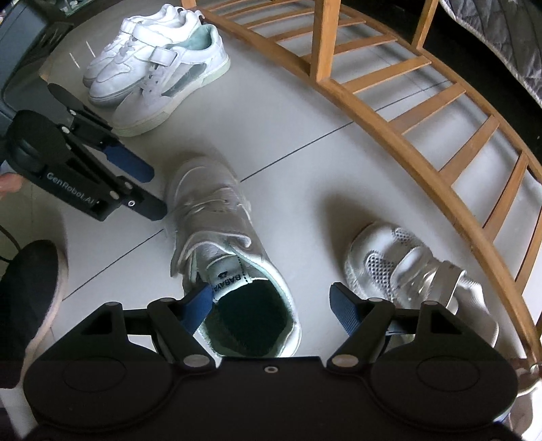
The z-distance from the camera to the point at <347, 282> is 0.191 m.
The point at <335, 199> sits 0.226 m from the camera.
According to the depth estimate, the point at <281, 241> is 0.213 m from the camera.
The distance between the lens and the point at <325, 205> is 0.224 m.
